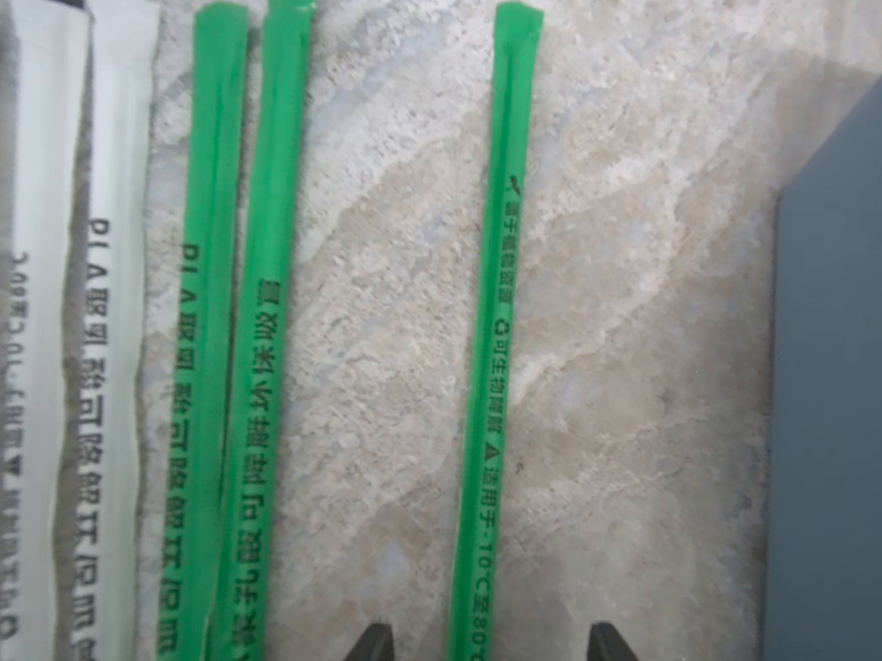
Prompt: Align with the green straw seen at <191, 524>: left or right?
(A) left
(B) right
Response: A

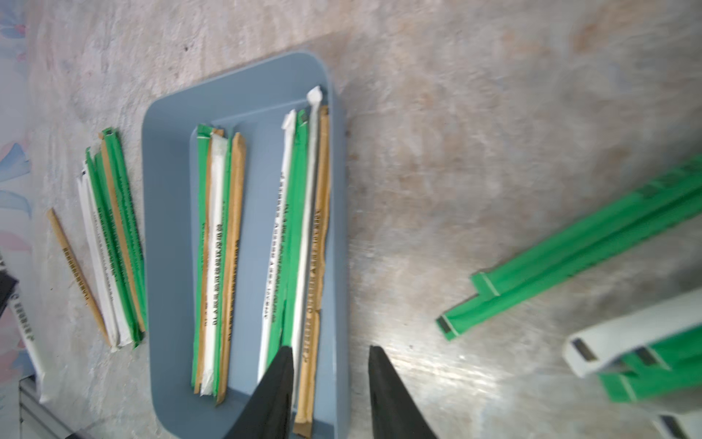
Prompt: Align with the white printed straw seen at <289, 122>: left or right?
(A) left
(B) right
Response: A

